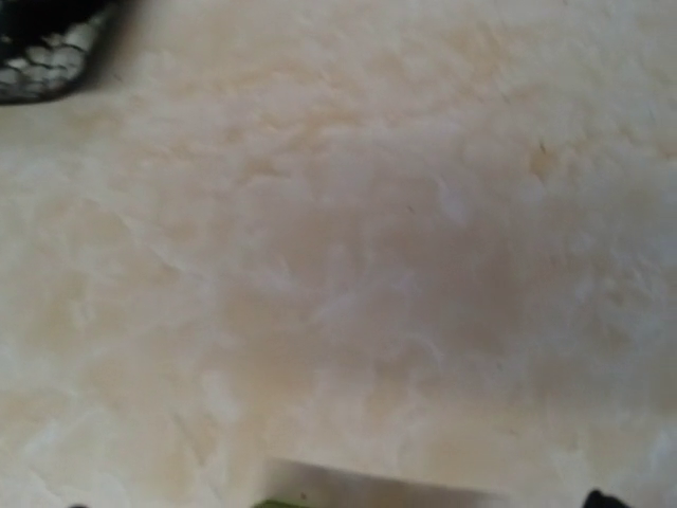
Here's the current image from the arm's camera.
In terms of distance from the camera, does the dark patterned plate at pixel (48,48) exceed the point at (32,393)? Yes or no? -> Yes.
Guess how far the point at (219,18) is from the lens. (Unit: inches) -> 11.4 inches.
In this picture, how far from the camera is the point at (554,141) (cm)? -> 25.8 centimetres.
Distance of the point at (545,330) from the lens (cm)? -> 23.0 centimetres.
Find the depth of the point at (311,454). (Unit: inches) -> 8.6 inches.
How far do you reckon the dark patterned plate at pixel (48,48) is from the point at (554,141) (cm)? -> 28.3 centimetres.
